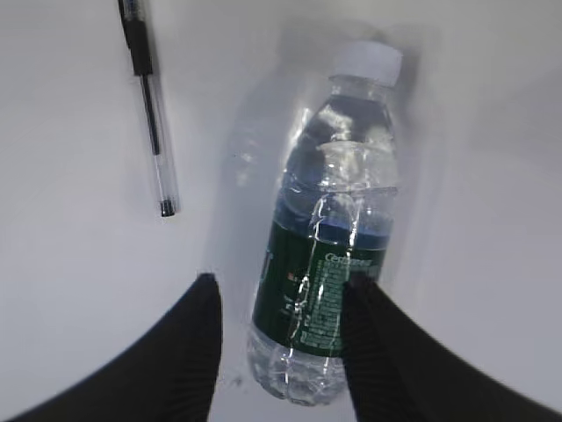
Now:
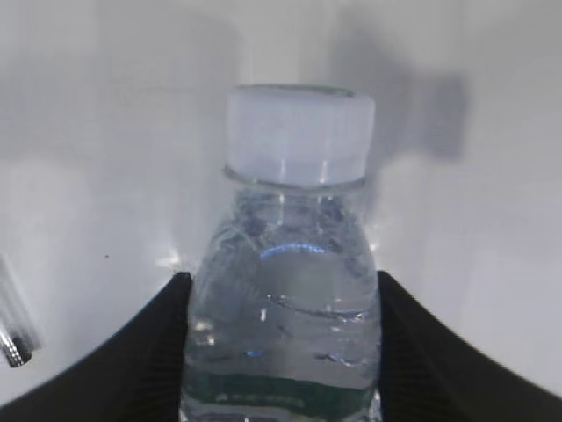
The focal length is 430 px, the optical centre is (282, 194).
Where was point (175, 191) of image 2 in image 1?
[280, 114]
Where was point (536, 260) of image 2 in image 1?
[505, 188]
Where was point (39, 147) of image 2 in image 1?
[208, 79]
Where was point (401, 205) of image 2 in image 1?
[419, 139]
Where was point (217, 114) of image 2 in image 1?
[313, 69]
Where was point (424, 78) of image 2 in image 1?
[439, 60]
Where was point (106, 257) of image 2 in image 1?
[230, 153]
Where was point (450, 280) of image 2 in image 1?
[447, 196]
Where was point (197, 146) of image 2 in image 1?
[298, 88]
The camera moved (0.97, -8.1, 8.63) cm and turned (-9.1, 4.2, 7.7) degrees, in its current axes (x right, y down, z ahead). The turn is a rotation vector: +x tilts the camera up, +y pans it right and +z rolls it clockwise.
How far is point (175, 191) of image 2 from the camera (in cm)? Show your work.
In image 1: (280, 114)
Lens distortion: small
Without the rotation = (280, 114) rotated by (9.1, -4.2, -7.7) degrees = (232, 43)
Shift in y = 43 - 191 = -148 px
Pixels from centre = 43 - 194 = -151 px
Depth = (focal length * move down - pixels from centre * move ahead) / shift = (430 * (-8.1) - (-151) * 8.63) / (-148) = (-3483 - (-1303.13)) / (-148) = -2179.87 / (-148) = 14.7 cm
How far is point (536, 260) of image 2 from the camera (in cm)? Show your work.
In image 1: (505, 188)
Lens distortion: small
Without the rotation = (505, 188) rotated by (9.1, -4.2, -7.7) degrees = (463, 93)
Shift in y = 93 - 260 = -167 px
Pixels from centre = 93 - 194 = -101 px
Depth = (focal length * move down - pixels from centre * move ahead) / shift = (430 * (-8.1) - (-101) * 8.63) / (-167) = (-3483 - (-871.63)) / (-167) = -2611.37 / (-167) = 15.6 cm
